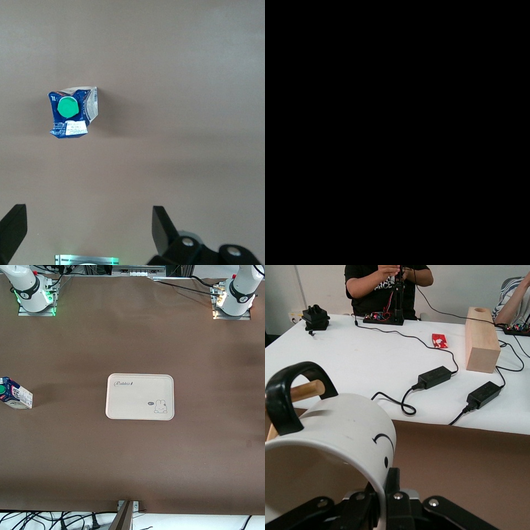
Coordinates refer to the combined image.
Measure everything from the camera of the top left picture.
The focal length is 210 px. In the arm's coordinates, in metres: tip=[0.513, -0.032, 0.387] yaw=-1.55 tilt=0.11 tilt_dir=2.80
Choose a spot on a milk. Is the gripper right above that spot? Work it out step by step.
Milk: at (72, 111)
Spot straight below the gripper: (105, 123)
Offset right in the image ≈ -0.047 m
Offset up in the image ≈ 0.054 m
Image right, in the arm's axes = (cos(yaw), sin(yaw)) = (cos(-1.55), sin(-1.55)) = (0.021, -1.000)
Image up, in the arm's axes = (-sin(yaw), cos(yaw)) = (1.000, 0.021)
Move = offset right · image right + offset up · image up = -0.047 · (0.021, -1.000) + 0.054 · (1.000, 0.021) = (0.053, 0.048) m
Goal = tip + move = (0.513, -0.032) + (0.053, 0.048) = (0.566, 0.016) m
Distance to move = √(0.053² + 0.048²) = 0.072 m
Lined up (within 0.02 m)? 0.072 ≥ 0.02, so no
